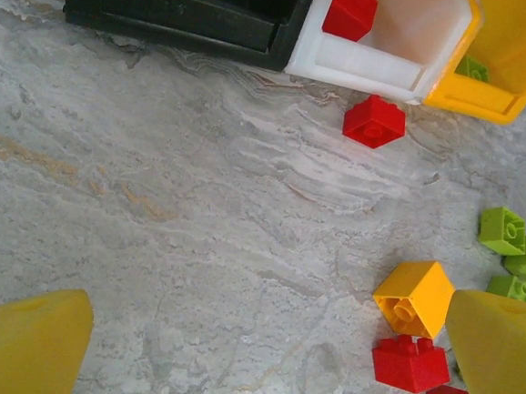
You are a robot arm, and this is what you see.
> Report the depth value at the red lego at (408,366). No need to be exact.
21 centimetres.
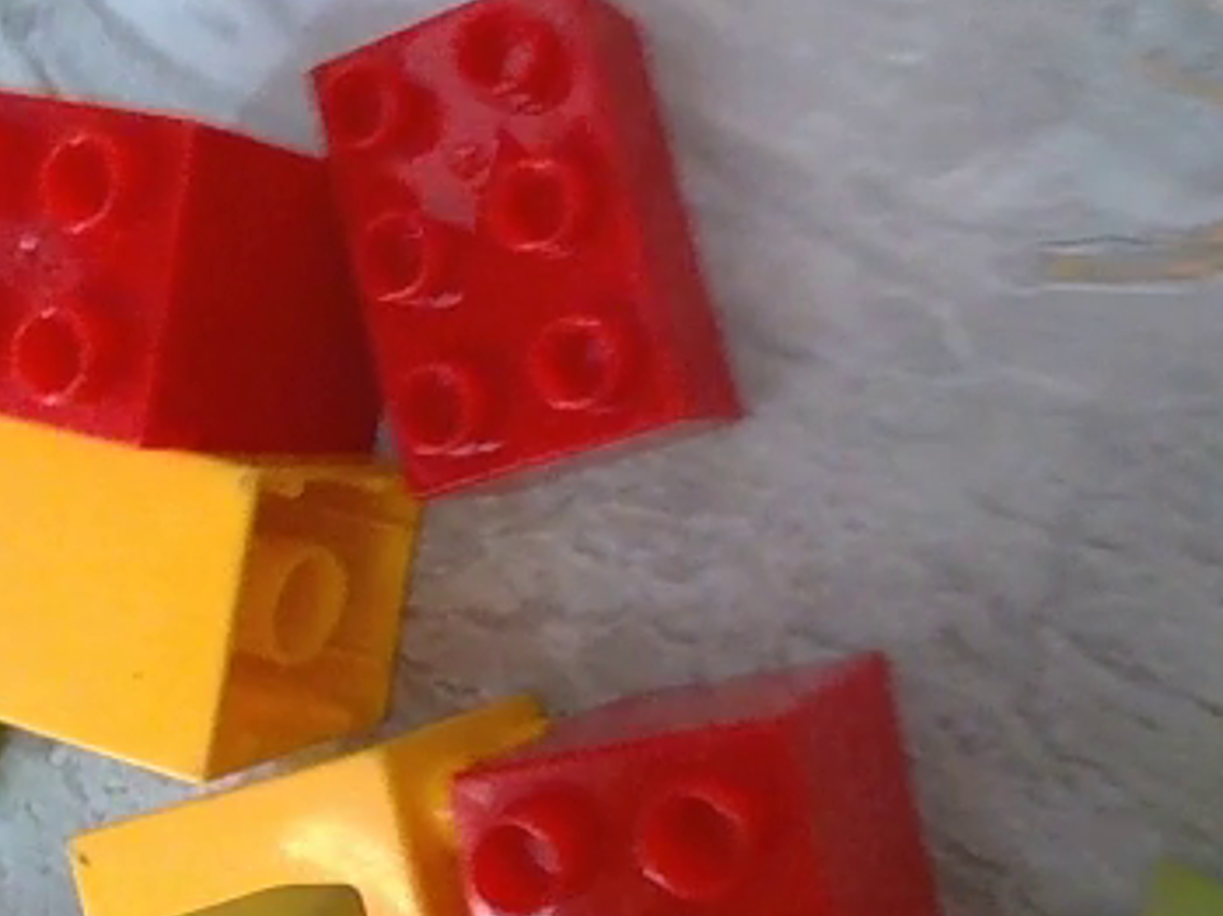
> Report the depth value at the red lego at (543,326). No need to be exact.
14 centimetres.
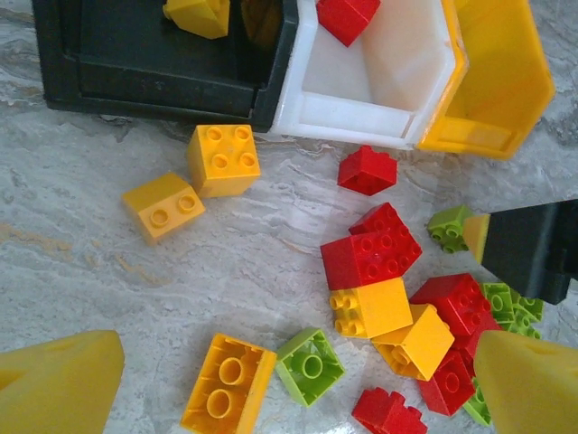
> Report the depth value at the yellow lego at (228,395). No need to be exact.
18 centimetres.
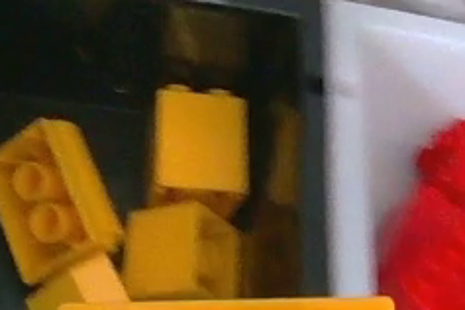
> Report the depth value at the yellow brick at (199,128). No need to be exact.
28 centimetres.
